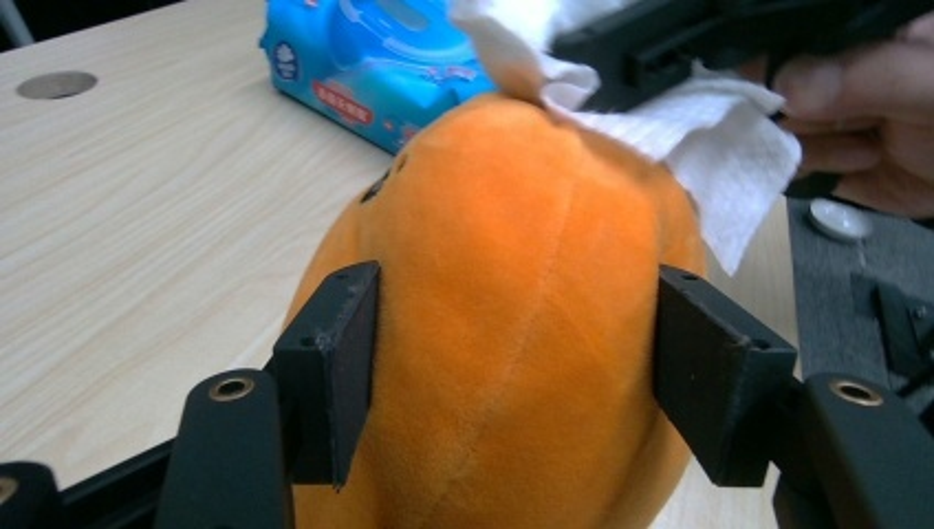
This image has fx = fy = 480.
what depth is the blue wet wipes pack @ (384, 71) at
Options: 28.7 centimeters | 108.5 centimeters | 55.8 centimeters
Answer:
28.7 centimeters
